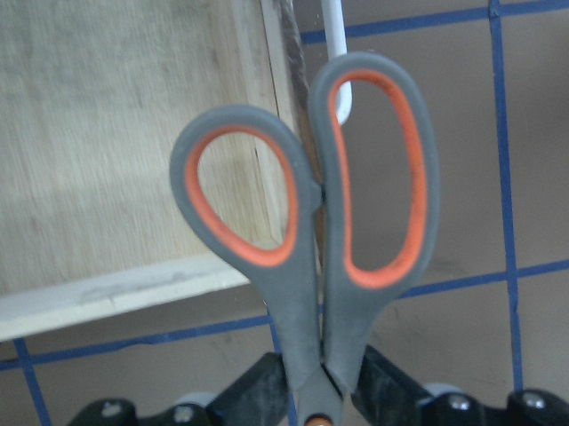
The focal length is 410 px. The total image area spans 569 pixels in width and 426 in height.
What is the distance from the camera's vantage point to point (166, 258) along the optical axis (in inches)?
10.43

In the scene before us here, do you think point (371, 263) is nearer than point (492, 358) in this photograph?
Yes

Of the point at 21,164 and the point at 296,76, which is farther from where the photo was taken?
the point at 21,164

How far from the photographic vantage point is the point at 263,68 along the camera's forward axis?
8.96 inches

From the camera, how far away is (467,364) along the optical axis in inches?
16.56

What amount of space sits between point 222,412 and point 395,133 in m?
0.31

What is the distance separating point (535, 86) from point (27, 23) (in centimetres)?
39.7

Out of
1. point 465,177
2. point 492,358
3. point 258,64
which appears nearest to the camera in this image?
point 258,64

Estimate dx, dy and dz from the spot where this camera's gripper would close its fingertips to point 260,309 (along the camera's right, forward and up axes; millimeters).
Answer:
(-37, 234, -33)

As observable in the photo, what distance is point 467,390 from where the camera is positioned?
42.7 cm

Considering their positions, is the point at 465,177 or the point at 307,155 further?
the point at 465,177

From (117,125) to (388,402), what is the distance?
0.696 ft

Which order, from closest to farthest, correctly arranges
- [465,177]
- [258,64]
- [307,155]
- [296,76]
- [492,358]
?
[307,155], [296,76], [258,64], [465,177], [492,358]

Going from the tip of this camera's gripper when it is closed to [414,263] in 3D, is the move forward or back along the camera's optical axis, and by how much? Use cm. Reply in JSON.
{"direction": "back", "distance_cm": 2.5}

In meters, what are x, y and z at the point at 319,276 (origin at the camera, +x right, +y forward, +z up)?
(0.013, 0.160, -0.024)

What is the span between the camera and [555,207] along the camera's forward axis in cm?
39.5

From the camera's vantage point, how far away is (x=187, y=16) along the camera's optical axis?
9.73 inches

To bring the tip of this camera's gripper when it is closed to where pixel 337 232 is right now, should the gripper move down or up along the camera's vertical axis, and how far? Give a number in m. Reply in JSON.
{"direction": "up", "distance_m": 0.052}

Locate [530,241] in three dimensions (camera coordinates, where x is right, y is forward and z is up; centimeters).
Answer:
(23.8, 40.0, -2.7)

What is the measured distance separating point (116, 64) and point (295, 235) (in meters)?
0.18

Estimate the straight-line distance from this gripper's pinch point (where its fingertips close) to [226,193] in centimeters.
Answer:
13.9

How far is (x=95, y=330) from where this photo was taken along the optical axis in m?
0.39

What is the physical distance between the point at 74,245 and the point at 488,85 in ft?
1.18

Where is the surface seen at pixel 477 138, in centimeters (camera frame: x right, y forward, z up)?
(17.6, 37.7, 7.0)

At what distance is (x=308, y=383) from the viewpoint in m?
0.14

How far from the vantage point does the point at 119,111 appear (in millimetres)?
246
